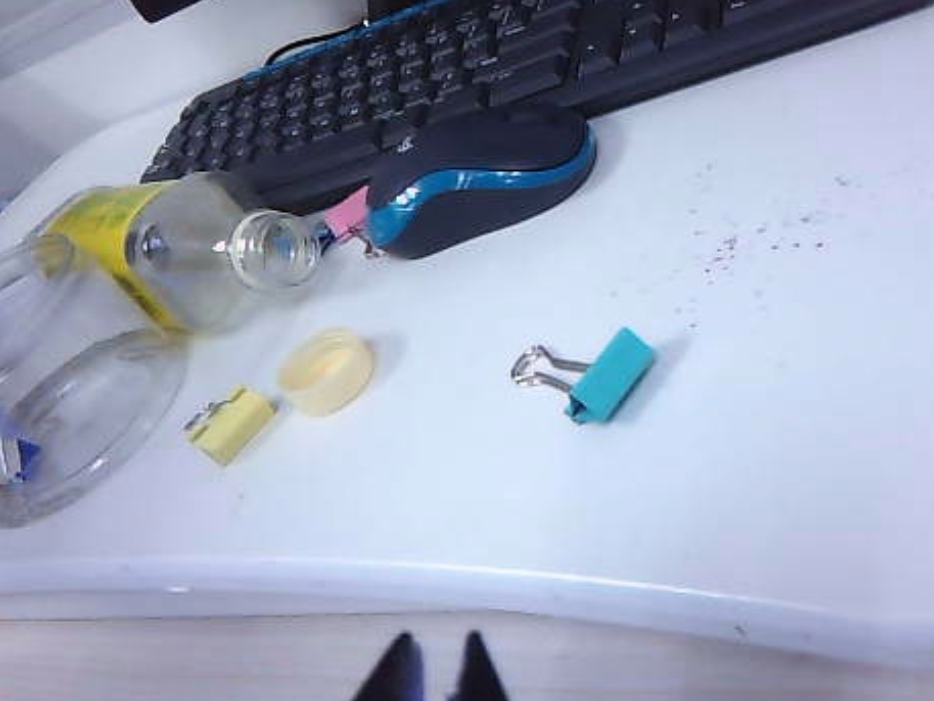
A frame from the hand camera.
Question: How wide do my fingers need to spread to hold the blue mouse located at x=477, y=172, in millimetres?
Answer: About 48 millimetres.

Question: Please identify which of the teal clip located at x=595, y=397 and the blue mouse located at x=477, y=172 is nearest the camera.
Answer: The teal clip.

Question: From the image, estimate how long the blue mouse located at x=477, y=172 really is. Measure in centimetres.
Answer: About 9.1 centimetres.

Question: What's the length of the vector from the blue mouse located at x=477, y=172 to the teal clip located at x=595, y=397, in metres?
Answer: About 0.127 metres.

